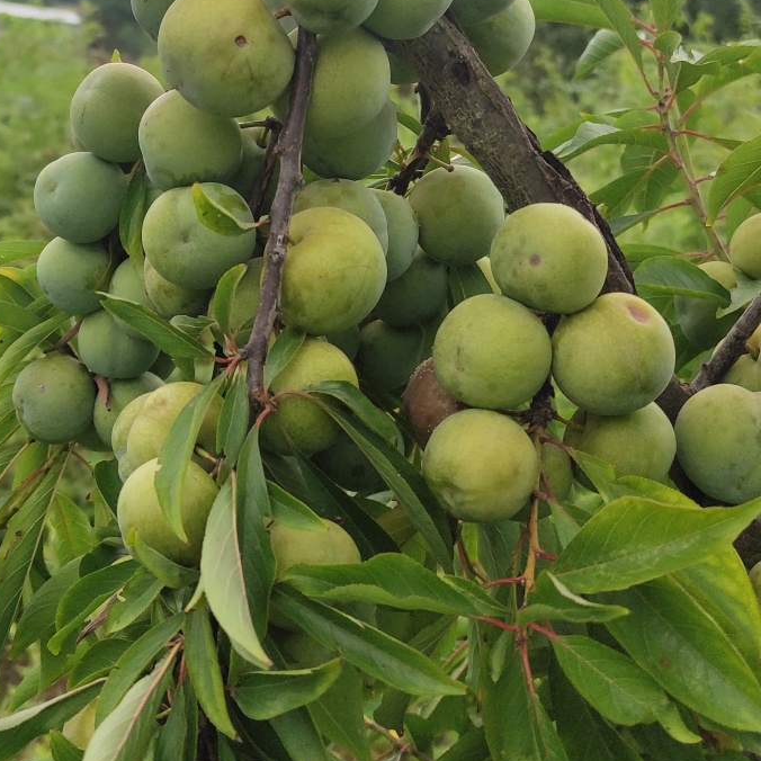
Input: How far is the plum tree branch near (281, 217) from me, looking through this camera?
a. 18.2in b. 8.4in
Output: a
